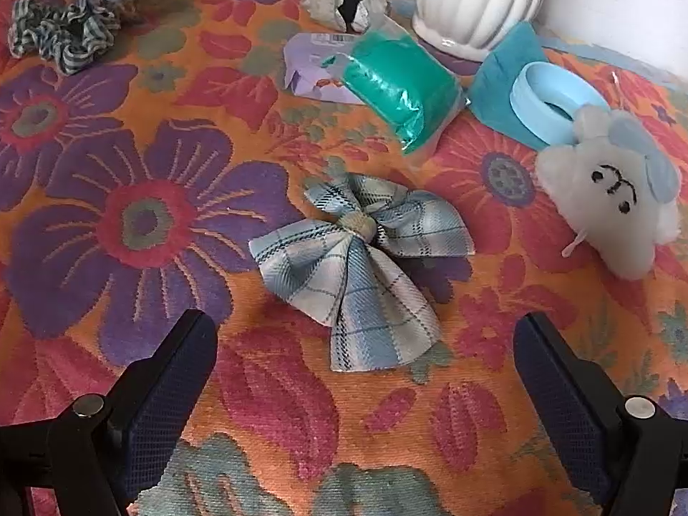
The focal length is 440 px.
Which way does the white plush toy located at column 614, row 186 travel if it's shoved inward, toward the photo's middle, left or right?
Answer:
Left.
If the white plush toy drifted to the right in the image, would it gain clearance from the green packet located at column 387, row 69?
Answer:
Yes.
